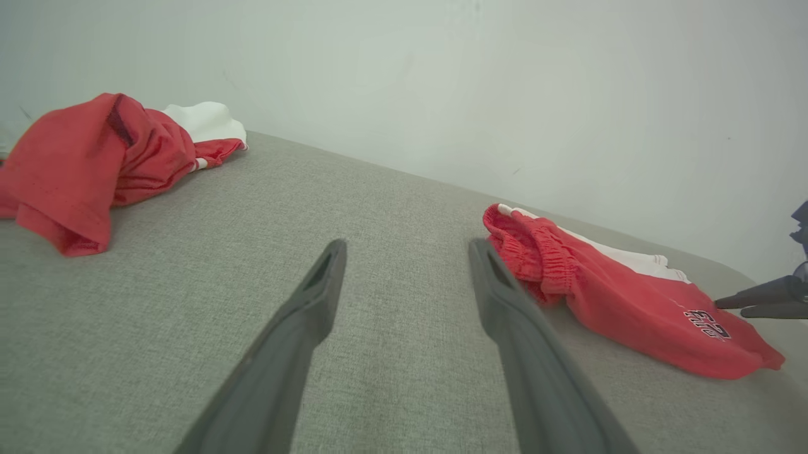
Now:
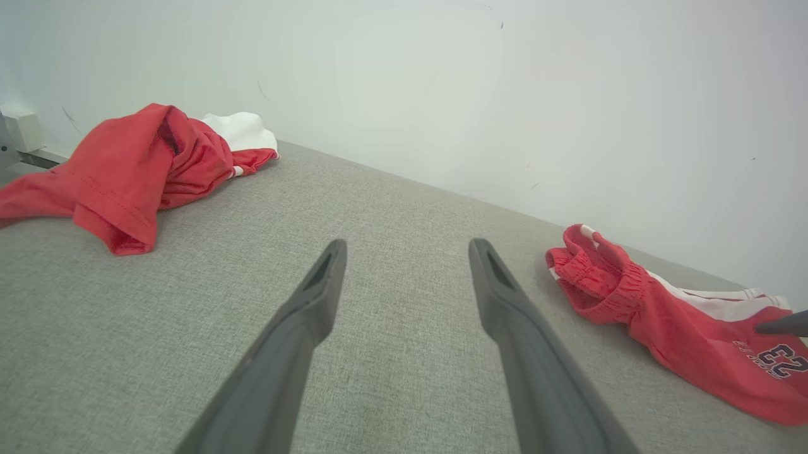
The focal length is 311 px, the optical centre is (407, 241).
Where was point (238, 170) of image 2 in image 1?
[202, 162]
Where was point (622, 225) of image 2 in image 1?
[602, 208]
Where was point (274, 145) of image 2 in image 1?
[242, 135]
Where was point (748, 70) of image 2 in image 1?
[723, 49]
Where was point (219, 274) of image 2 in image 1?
[180, 272]
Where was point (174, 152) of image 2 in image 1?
[127, 145]
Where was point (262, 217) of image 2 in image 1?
[228, 210]
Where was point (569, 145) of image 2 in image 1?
[548, 129]
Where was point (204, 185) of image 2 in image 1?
[163, 179]
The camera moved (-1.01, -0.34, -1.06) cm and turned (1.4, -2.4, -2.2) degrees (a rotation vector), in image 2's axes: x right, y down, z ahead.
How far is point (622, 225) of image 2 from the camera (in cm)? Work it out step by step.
In image 1: (602, 208)
Lens distortion: small
Corrected for the turn = (602, 208) rotated by (-1.4, 2.4, 2.2) degrees = (621, 223)
Shift in y = 223 − 225 = -2 px, too small to triangulate
Depth ≈ 66.5 cm
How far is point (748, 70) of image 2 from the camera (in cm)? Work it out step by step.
In image 1: (723, 49)
Lens distortion: too large to triangulate
Depth ≈ 50.1 cm
